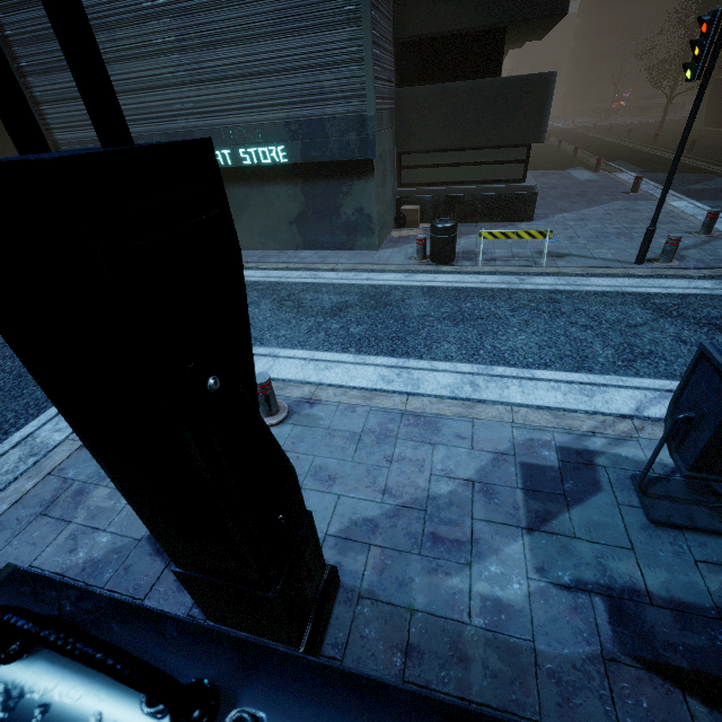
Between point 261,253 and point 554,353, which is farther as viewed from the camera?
point 261,253

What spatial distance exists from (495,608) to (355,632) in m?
1.04

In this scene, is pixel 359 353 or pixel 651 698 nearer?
pixel 651 698

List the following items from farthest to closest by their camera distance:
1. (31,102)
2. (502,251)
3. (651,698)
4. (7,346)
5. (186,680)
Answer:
(31,102), (502,251), (7,346), (651,698), (186,680)

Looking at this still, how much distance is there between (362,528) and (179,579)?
5.22 feet

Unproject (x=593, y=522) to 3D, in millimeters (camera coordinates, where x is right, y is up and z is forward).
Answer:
(2013, -1399, 3119)

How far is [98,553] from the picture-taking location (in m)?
3.24

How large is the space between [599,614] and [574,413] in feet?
7.03

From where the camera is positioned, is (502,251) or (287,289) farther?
(502,251)

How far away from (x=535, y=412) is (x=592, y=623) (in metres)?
2.15

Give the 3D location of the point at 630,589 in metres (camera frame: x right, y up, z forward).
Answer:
(2.00, -1.70, 2.68)

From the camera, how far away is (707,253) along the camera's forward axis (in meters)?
7.68

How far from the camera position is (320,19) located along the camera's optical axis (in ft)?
22.9

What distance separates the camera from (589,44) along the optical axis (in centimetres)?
5262

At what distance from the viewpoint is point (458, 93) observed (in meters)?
9.44

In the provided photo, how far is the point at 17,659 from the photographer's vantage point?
21.5 inches

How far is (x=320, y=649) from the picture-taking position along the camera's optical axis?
2486 millimetres

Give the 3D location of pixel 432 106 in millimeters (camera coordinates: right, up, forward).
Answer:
(1933, 6865, 9742)

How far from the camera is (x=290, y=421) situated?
14.7 ft

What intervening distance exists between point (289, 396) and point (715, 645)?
14.3ft

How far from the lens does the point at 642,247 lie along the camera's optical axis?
23.9 feet

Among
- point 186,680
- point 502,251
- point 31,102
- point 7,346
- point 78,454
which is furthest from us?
point 31,102

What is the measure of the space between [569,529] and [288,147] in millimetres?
9066
